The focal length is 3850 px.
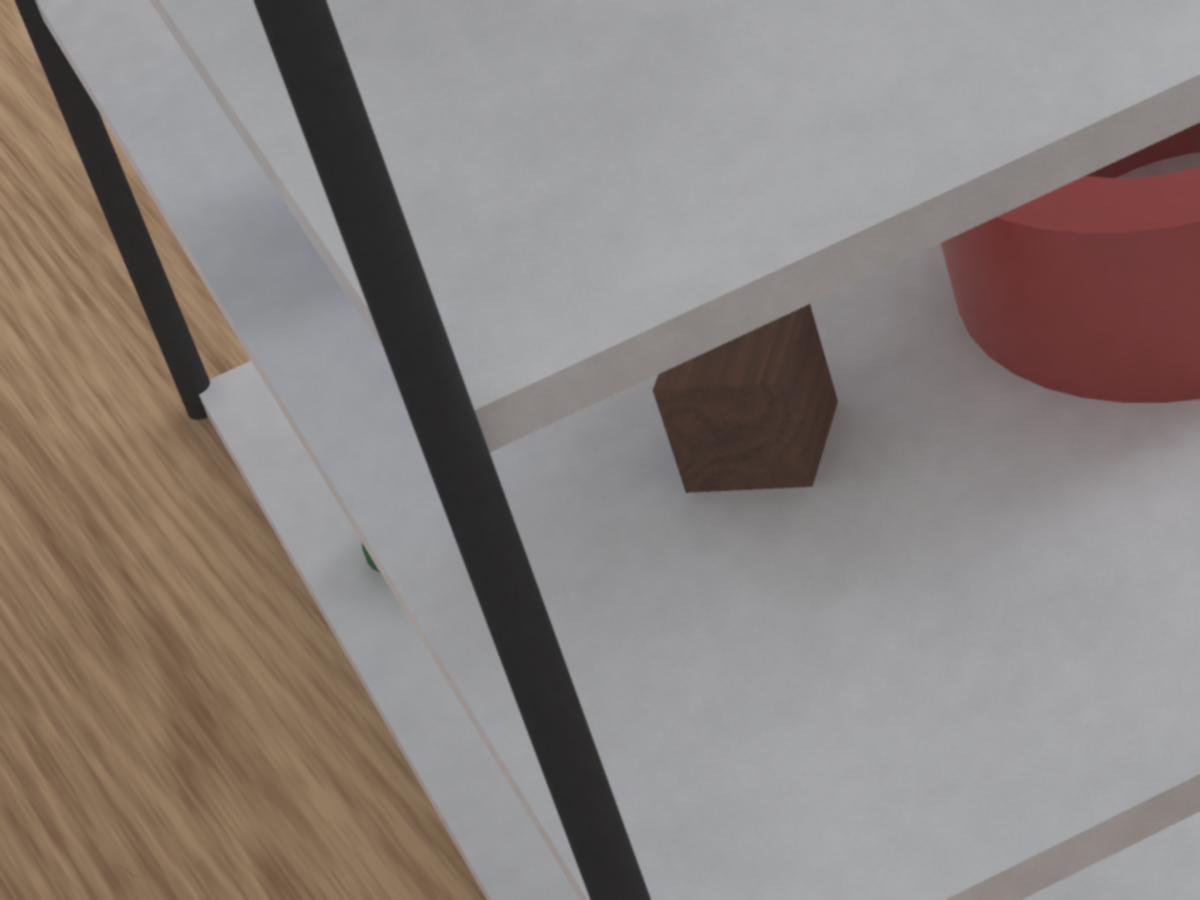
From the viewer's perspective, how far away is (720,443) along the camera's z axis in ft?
2.857

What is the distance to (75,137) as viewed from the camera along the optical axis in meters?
1.186

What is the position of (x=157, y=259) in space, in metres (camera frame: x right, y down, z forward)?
(-0.140, -0.060, 1.218)

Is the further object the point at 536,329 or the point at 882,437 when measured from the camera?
the point at 882,437

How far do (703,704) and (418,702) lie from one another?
11.12 inches

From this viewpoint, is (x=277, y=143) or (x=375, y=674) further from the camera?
(x=375, y=674)

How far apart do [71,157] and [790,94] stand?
0.730 m

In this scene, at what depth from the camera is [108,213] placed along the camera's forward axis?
1.203 metres

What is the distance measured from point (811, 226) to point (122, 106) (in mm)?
449

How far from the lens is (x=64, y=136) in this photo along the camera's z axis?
4.647 ft

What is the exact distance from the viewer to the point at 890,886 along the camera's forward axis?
0.768 m

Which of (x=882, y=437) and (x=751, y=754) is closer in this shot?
(x=751, y=754)

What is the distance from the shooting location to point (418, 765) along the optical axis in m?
1.076

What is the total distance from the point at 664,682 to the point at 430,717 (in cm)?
26.5

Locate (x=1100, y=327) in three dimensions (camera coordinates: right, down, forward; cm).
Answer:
(11.1, -2.7, 85.5)

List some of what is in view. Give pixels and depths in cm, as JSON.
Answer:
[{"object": "cube", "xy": [751, 409], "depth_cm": 86.2}]

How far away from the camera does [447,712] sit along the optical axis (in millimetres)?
1090

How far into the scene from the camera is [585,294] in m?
0.678
